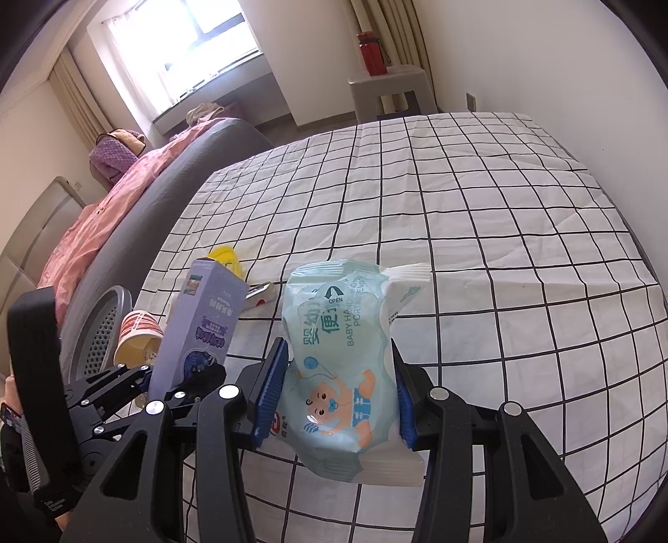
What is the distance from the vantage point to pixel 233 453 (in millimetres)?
53

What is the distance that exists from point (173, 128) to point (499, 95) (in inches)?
107.50

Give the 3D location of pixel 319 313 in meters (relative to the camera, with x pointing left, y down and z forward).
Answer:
(0.006, 0.014, 0.103)

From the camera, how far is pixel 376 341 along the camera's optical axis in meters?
0.090

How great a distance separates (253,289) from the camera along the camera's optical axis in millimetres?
245

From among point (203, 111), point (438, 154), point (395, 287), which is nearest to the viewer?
point (395, 287)

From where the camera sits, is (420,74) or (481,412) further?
(420,74)

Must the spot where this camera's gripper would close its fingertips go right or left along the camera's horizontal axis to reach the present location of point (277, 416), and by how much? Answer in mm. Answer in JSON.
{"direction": "left", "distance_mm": 25}

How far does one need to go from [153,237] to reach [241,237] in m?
0.455

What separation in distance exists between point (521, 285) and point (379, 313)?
0.500 ft

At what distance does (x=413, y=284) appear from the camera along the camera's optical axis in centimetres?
10.9

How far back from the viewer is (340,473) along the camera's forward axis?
0.079 meters

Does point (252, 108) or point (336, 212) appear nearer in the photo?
point (336, 212)

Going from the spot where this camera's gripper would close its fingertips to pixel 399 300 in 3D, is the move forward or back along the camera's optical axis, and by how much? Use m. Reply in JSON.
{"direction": "back", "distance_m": 0.022}

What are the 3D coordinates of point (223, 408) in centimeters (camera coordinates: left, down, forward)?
(3.5, 4.0, 6.7)

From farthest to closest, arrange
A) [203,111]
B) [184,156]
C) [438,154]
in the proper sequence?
[203,111] → [184,156] → [438,154]

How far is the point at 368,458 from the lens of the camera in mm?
75

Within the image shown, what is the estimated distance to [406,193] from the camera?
272 millimetres

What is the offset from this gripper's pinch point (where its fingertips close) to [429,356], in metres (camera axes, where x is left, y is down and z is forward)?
(-0.065, 0.017, 0.036)

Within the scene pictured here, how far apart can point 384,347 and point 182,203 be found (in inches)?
31.92

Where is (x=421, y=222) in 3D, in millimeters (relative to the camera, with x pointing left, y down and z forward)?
(-85, -55, 238)

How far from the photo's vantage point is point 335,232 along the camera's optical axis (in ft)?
0.877

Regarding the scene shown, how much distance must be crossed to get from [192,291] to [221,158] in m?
0.896

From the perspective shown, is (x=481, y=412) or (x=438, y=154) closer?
(x=481, y=412)

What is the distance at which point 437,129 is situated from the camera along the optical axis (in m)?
0.356

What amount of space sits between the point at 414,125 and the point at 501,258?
0.320m

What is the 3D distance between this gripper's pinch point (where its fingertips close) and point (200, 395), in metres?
0.097
